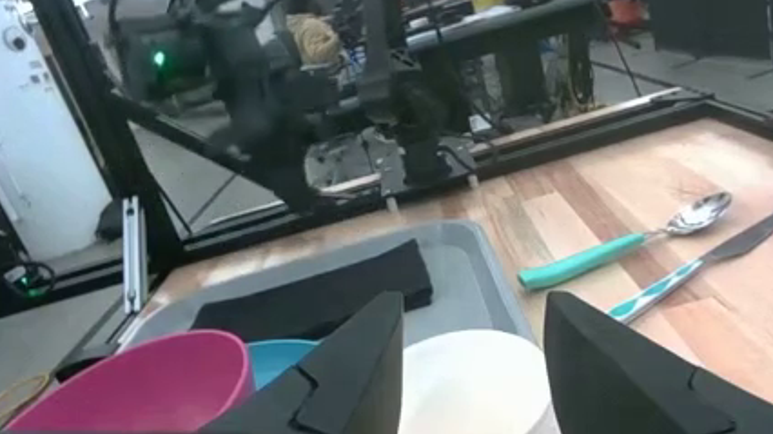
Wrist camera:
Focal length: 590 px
Is the table knife to the gripper's left or to its right?
Right
Is the tray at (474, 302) to the gripper's left or to its right?
Right
gripper pushed 60 cm where it points... still short of the table knife?
No
remaining TCP advance to the tray, in centimetres?
33.6 cm
